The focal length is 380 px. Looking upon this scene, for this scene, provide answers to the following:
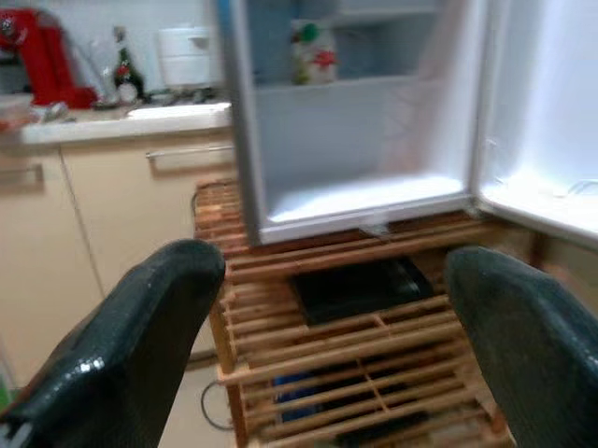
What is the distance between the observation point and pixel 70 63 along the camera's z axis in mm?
1158

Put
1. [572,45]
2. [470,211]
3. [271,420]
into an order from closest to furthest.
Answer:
[572,45] → [470,211] → [271,420]

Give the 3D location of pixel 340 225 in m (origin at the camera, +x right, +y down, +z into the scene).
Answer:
(0.061, 0.002, 0.592)

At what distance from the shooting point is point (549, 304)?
0.066m

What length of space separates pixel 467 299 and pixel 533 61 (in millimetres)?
505

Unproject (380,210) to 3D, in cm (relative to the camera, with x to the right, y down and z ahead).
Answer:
(12.6, -2.2, 60.7)

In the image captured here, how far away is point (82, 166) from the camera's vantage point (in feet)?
2.863

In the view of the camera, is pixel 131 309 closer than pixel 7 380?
Yes

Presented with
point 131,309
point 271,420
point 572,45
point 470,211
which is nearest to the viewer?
point 131,309

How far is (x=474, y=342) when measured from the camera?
9.0 cm

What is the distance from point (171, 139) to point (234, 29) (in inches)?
19.53

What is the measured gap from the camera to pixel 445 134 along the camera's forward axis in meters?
0.672

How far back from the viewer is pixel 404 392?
0.804m

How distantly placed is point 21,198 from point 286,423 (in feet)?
2.561

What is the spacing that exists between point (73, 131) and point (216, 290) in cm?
92.1

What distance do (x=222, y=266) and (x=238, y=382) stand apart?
1.816ft

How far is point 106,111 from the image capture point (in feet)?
3.335

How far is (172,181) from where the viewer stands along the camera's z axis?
3.040 feet

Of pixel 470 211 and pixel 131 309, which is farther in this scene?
pixel 470 211

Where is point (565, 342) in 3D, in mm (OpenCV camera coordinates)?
(42, 19, 60)

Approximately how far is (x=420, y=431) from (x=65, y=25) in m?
1.478

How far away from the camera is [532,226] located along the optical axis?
1.559 ft

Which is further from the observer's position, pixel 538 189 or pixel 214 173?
pixel 214 173
